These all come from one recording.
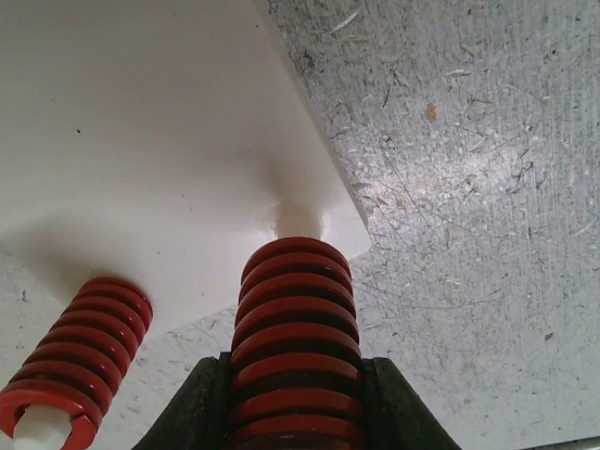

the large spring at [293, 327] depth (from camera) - 3 in
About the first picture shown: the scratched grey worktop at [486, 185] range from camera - 6 in
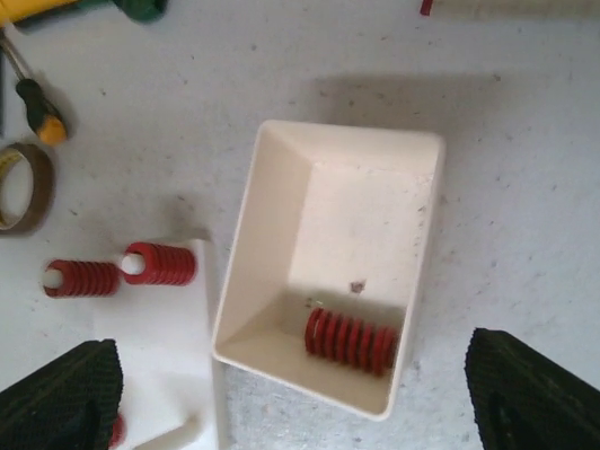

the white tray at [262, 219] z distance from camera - 11 in
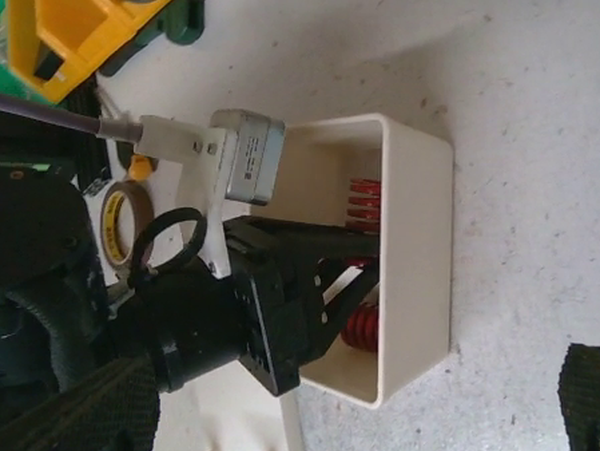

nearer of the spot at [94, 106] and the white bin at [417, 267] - the white bin at [417, 267]
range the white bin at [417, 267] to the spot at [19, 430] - 9 in
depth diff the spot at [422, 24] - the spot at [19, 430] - 9 in
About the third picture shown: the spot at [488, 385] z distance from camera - 11 in
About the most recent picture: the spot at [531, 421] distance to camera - 10 in
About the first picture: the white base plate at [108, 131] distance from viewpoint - 5 in
